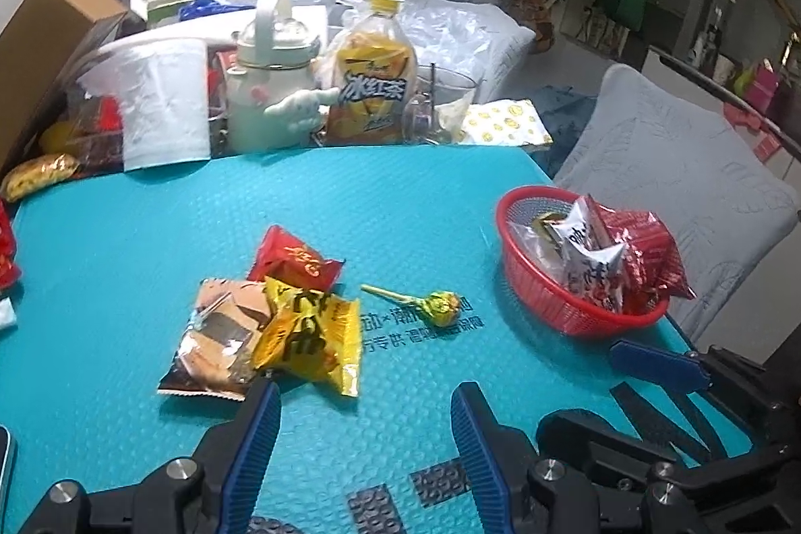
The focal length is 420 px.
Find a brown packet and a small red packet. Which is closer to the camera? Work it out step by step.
Brown packet: pixel (216, 347), depth ≈ 24.0 cm
Small red packet: pixel (297, 259), depth ≈ 28.9 cm
Compare the depths: 24.0 < 28.9
Closer to the camera: brown packet
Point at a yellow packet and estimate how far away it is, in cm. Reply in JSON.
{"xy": [313, 337], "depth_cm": 24.1}
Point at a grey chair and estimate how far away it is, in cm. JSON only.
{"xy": [681, 179], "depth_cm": 53.5}
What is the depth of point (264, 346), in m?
0.239
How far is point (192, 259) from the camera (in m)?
0.312
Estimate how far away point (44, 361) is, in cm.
22.3
